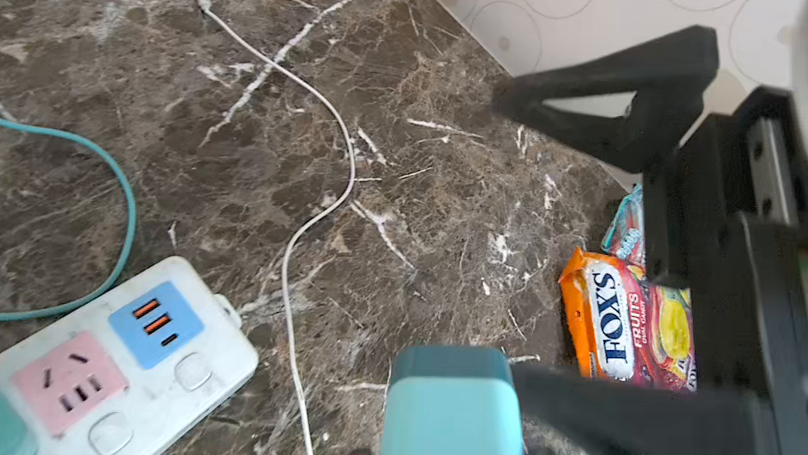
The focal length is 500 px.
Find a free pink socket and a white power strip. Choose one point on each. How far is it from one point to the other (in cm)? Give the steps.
Free pink socket: at (72, 379), depth ≈ 23.7 cm
White power strip: at (206, 386), depth ≈ 26.1 cm
Offset across the image ≈ 5.4 cm
Depth offset = 26.1 − 23.7 = 2.4 cm
Straight-line distance = √(offset across the image² + depth offset²) = √(5.4² + 2.4²) = 5.9 cm
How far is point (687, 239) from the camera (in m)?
0.188
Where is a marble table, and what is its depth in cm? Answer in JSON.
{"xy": [129, 95], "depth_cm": 35.2}
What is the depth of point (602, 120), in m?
0.209
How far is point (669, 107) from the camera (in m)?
0.186
